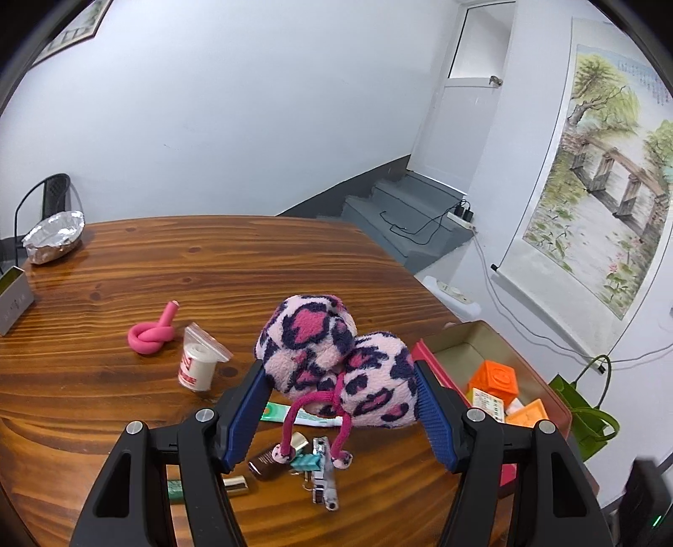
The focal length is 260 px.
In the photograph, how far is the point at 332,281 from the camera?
49.0 cm

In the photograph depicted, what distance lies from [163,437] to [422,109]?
232.9cm

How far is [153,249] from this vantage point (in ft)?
1.380

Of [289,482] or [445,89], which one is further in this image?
[445,89]

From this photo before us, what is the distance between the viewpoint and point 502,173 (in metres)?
1.114

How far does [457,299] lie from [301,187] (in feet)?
4.703

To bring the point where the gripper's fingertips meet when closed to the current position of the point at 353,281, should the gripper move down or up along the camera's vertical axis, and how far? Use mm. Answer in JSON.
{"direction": "up", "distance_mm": 63}

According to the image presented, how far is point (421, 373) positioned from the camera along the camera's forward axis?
9.9 cm

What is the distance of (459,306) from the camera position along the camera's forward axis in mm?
774

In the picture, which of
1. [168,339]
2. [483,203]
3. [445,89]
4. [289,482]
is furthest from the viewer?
[445,89]

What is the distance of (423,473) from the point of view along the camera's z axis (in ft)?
0.711

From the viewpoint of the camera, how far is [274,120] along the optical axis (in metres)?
1.395

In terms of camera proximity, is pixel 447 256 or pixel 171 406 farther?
pixel 447 256

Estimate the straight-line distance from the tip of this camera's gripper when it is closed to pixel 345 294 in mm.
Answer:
336

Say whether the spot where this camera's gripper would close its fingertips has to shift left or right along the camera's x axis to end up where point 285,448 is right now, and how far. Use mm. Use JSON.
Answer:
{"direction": "left", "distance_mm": 31}

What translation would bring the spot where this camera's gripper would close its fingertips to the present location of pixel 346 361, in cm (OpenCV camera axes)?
(0.3, -0.7, -2.4)

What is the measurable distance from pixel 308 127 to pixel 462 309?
60.43 inches

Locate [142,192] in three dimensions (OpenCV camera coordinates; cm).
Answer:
(-136.4, -71.8, 129.5)

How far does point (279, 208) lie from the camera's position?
1805 mm

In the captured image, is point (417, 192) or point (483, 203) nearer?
point (483, 203)

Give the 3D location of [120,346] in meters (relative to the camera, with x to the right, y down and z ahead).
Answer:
(-0.278, 0.064, 0.235)

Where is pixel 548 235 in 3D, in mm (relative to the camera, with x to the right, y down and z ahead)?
(971, -282, 891)

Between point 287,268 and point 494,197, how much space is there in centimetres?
128.8

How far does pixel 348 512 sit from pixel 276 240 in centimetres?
54.2

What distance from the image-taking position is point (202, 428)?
65 millimetres

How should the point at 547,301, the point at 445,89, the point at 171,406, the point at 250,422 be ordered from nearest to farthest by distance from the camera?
the point at 250,422 → the point at 171,406 → the point at 547,301 → the point at 445,89

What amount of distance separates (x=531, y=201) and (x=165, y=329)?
143.8cm
